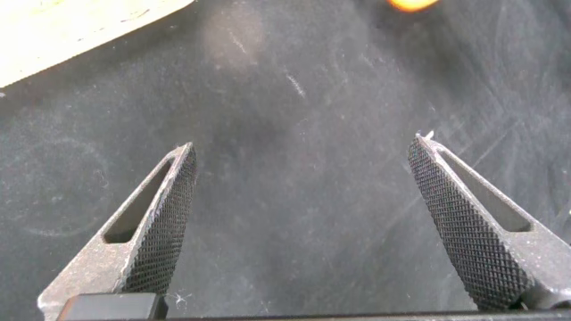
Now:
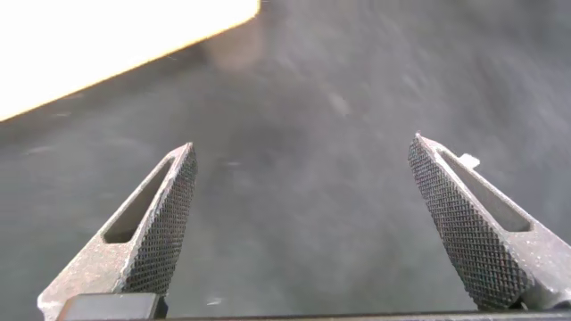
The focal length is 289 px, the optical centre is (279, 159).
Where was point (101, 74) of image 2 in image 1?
[29, 68]
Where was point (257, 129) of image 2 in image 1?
[210, 117]
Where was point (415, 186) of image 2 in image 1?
[376, 163]
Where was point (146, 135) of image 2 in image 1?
[89, 132]
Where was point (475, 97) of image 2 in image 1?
[429, 72]
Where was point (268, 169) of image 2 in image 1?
[226, 158]
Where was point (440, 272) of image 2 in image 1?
[405, 245]
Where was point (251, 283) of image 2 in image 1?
[215, 275]
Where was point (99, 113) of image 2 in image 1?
[32, 111]
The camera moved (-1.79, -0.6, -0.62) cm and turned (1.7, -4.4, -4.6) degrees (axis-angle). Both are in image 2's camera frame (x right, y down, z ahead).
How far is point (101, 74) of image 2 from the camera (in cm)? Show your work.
Same point in image 1: (29, 68)
Lens distortion: small
With the camera's turn undone = (29, 68) rotated by (-1.7, 4.4, 4.6) degrees = (75, 65)
Parallax in x = 75 - 101 = -26 px
Pixels from centre = 75 - 279 = -204 px
Depth = (focal length · move right - pixels from centre · move ahead) / parallax = (289 · (-1.79) - (-204) · (-0.62)) / (-26) = (-517.31 - 126.48) / (-26) = -643.79 / (-26) = 24.8 cm
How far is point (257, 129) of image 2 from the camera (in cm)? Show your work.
Same point in image 1: (210, 117)
Lens distortion: small
With the camera's turn undone = (210, 117) rotated by (-1.7, 4.4, 4.6) degrees = (236, 122)
Parallax in x = 236 - 257 = -21 px
Pixels from centre = 236 - 279 = -43 px
Depth = (focal length · move right - pixels from centre · move ahead) / parallax = (289 · (-1.79) - (-43) · (-0.62)) / (-21) = (-517.31 - 26.66) / (-21) = -543.97 / (-21) = 25.9 cm
